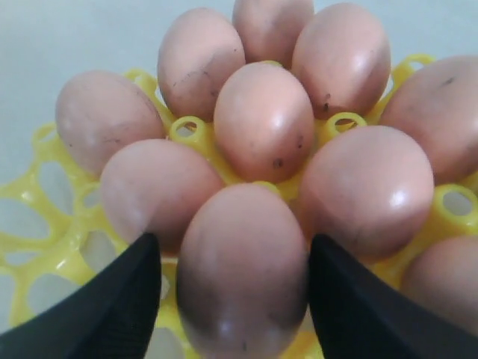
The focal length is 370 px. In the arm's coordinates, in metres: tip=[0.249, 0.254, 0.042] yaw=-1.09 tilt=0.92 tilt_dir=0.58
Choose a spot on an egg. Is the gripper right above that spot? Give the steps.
Egg: at (243, 288)
Where the gripper would land: (236, 261)
Offset right in the picture: about 0.004 m
Offset up in the picture: about -0.013 m
Picture right, in the arm's axes = (cos(yaw), sin(yaw)) = (cos(-1.09), sin(-1.09)) = (0.462, -0.887)
Picture up, in the arm's axes = (-sin(yaw), cos(yaw)) = (0.887, 0.462)
Move = offset right * picture right + offset up * picture up = 0.004 * (0.462, -0.887) + (-0.013) * (0.887, 0.462) = (-0.010, -0.010) m
Target = tip + move = (0.249, 0.254) + (-0.010, -0.010) = (0.239, 0.244) m
Distance to move = sqrt((-0.010)^2 + (-0.010)^2) = 0.014 m
Lined up (within 0.02 m)? 0.014 < 0.02, so yes
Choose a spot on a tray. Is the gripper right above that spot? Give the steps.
Tray: at (45, 187)
Where the gripper would land: (236, 261)
Offset right in the picture: about -0.113 m
Offset up in the picture: about 0.060 m
Picture right, in the arm's axes = (cos(yaw), sin(yaw)) = (cos(-1.09), sin(-1.09)) = (0.462, -0.887)
Picture up, in the arm's axes = (-sin(yaw), cos(yaw)) = (0.887, 0.462)
Move = offset right * picture right + offset up * picture up = -0.113 * (0.462, -0.887) + 0.060 * (0.887, 0.462) = (0.001, 0.128) m
Target = tip + move = (0.249, 0.254) + (0.001, 0.128) = (0.250, 0.382) m
Distance to move = sqrt(0.001^2 + 0.128^2) = 0.128 m
Lined up (within 0.02 m)? 0.128 >= 0.02, so no
